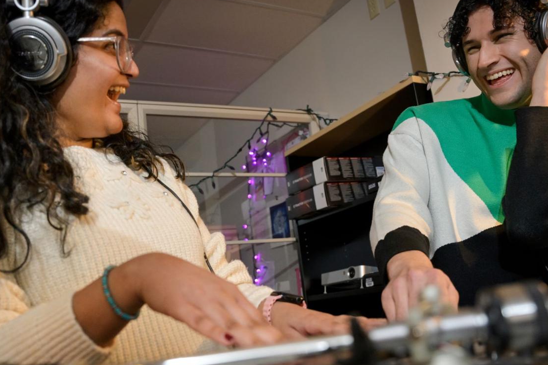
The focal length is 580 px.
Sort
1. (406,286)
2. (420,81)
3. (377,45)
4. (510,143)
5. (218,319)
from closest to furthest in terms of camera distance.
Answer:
(218,319)
(406,286)
(510,143)
(420,81)
(377,45)

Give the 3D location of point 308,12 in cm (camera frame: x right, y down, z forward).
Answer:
(19, -95, 330)

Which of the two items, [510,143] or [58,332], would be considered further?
[510,143]

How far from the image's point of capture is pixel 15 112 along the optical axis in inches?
35.5

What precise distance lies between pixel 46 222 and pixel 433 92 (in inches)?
66.2

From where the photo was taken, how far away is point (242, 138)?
4.04 m

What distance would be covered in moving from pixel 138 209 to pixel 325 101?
2.61 m

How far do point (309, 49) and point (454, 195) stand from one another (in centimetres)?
247

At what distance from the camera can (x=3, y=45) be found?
36.8 inches

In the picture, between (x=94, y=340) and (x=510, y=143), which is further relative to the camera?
(x=510, y=143)

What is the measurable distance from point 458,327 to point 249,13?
10.1 ft

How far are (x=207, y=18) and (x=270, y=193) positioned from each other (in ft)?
3.40

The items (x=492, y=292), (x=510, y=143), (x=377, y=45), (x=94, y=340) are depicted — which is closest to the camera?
(x=492, y=292)

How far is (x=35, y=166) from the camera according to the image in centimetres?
84

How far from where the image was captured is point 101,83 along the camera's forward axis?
3.42ft

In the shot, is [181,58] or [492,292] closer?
[492,292]

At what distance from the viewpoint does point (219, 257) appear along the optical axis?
42.3 inches

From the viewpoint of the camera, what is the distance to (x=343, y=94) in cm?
330

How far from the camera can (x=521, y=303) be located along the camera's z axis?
0.98 ft

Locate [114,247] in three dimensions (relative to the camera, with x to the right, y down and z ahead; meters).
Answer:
(-0.24, 0.10, 0.86)

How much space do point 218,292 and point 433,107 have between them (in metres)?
1.03

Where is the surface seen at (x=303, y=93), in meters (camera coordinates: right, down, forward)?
(0.18, -0.55, 3.61)

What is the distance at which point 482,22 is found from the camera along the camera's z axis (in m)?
1.30
